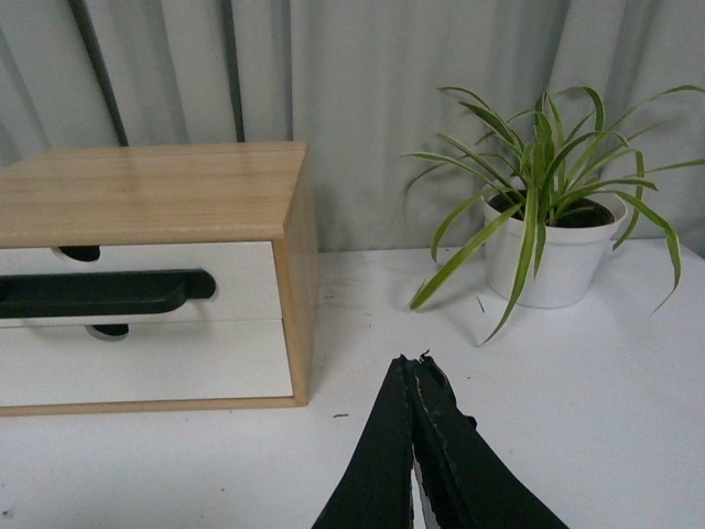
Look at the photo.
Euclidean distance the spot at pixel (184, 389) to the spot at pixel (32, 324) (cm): 15
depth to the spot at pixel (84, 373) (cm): 42
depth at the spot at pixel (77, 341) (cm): 40
